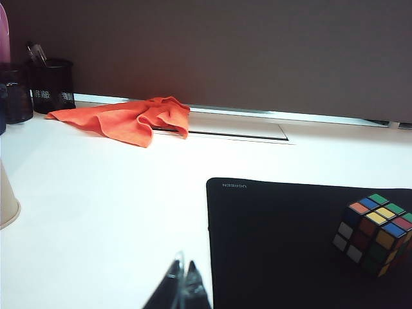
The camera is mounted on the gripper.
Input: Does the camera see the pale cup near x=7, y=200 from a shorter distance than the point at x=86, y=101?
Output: yep
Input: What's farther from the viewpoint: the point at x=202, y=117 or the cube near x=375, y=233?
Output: the point at x=202, y=117
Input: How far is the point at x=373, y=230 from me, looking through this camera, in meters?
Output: 0.296 meters
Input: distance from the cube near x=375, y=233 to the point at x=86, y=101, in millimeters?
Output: 634 millimeters
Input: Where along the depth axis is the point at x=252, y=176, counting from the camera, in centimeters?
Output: 46.8 centimeters
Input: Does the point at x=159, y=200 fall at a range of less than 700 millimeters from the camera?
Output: yep
